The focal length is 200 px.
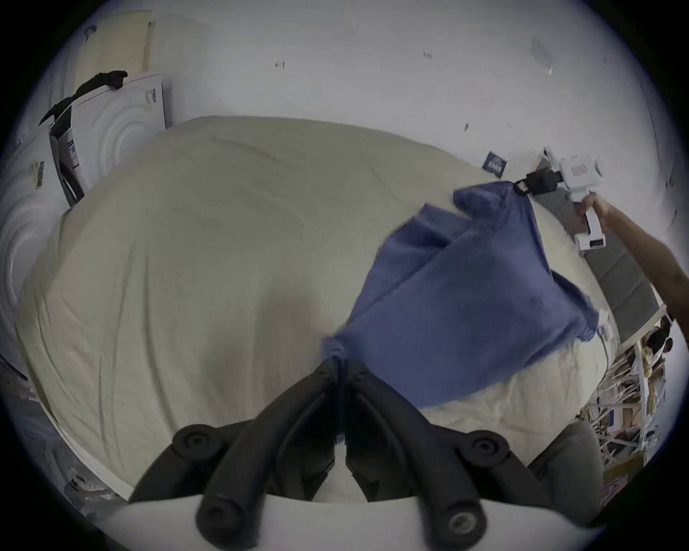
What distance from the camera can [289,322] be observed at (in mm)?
167

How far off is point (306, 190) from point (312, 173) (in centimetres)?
6.6

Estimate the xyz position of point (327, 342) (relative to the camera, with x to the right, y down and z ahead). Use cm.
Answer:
(-1.5, 5.5, 16.4)

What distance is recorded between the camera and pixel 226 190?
0.848 feet

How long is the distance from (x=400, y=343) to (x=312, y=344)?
0.247ft

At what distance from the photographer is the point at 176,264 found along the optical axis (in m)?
0.172

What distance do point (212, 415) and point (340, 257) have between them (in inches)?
7.64

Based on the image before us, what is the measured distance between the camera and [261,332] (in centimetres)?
15.7

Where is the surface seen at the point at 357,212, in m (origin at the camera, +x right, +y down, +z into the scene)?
(0.018, -0.091, 0.280)

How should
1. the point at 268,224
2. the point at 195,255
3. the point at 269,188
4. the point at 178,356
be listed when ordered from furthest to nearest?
the point at 269,188 > the point at 268,224 > the point at 195,255 > the point at 178,356

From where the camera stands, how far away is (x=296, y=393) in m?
0.073

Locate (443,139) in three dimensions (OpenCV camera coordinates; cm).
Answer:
(52.5, -72.9, 83.9)

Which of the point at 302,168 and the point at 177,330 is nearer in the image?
the point at 177,330

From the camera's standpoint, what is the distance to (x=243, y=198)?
9.93 inches

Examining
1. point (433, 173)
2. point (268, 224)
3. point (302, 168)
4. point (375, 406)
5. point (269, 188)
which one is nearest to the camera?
point (375, 406)

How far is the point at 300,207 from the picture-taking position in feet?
0.856

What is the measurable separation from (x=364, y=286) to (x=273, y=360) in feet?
0.362

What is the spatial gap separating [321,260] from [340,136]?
21.56 inches

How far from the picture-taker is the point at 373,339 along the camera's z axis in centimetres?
16.7

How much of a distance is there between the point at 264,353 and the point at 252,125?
76.4cm

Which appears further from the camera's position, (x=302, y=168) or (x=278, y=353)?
(x=302, y=168)

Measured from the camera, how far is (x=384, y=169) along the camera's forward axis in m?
0.417
